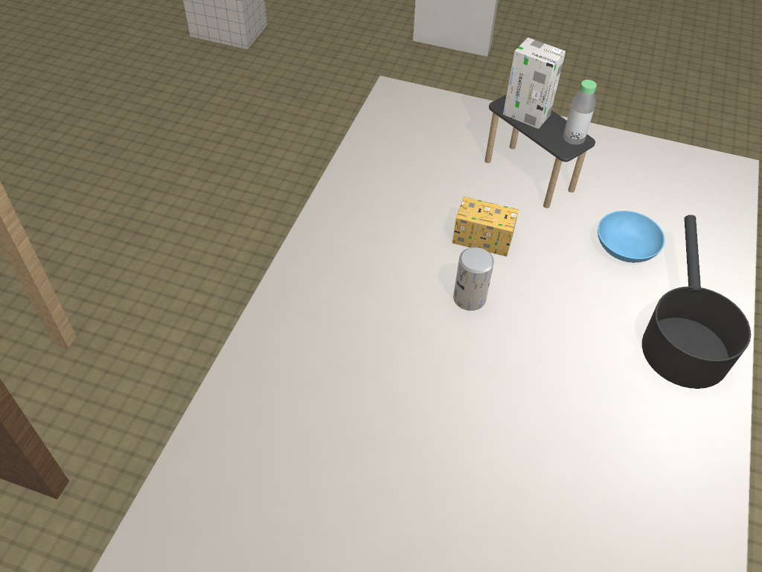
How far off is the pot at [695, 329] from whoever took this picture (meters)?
About 1.48 m.
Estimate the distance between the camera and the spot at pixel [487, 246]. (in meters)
About 1.59 m.
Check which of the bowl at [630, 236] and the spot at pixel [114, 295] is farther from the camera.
The spot at pixel [114, 295].
